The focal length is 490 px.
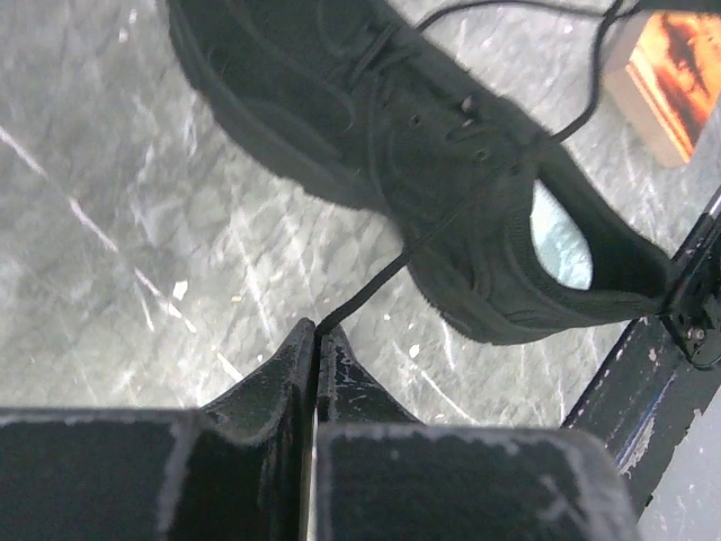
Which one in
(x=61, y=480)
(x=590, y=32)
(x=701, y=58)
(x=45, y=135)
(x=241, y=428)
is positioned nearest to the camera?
(x=61, y=480)

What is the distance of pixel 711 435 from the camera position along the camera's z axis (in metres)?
0.447

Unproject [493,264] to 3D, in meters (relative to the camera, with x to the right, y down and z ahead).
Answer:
(0.063, -0.003, 0.231)

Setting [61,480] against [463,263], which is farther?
[463,263]

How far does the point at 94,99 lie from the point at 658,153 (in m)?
0.416

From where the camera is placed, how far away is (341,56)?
197mm

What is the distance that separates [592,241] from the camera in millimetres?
276

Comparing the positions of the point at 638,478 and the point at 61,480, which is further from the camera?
the point at 638,478

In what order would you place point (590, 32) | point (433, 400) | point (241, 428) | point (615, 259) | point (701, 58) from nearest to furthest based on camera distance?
point (241, 428)
point (615, 259)
point (433, 400)
point (590, 32)
point (701, 58)

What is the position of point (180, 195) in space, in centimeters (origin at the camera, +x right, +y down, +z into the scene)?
(-8.8, -3.7, 23.4)

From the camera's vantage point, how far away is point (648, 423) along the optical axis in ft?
1.311

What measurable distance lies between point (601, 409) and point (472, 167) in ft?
0.871

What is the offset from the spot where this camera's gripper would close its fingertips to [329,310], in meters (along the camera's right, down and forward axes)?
(-0.006, 0.004, 0.123)

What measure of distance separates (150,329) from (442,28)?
0.822 ft

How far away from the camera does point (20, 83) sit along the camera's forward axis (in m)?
0.203

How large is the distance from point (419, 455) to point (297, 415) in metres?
0.052

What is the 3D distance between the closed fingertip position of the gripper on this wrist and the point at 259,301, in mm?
112

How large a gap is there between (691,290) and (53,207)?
1.538 feet

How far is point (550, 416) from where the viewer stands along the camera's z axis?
0.353m

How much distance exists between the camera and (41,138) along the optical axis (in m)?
0.207

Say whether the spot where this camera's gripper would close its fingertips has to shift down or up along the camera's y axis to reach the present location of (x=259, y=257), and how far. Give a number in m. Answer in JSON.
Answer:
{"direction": "up", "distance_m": 0.025}

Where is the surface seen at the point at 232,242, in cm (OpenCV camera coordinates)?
(-6.5, -1.4, 24.6)

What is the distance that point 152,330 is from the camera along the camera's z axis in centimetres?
22.8

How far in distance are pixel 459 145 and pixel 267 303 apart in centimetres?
12.4

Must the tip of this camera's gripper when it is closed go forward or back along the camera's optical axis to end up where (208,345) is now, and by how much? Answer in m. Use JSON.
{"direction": "forward", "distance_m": 0.091}

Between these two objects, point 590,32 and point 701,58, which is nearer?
point 590,32

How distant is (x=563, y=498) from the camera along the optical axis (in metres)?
0.032
